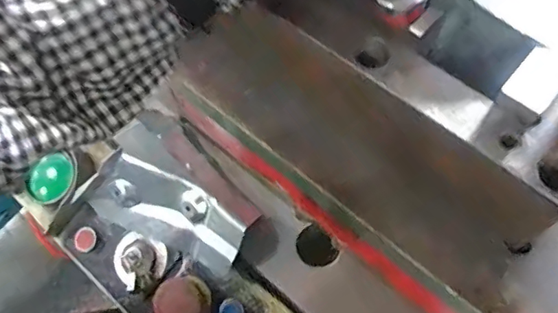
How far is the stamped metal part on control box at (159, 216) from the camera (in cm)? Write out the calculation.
Opposite edges: (100, 172), (241, 241)
Actual span ~ 18.3 cm
Apparent span = sqrt((241 - 100)**2 + (241 - 172)**2) = 157 px
Focal length ~ 510 px
Depth = focal length * actual span / apparent span = 510 * 18.3 / 157 = 59.4 cm
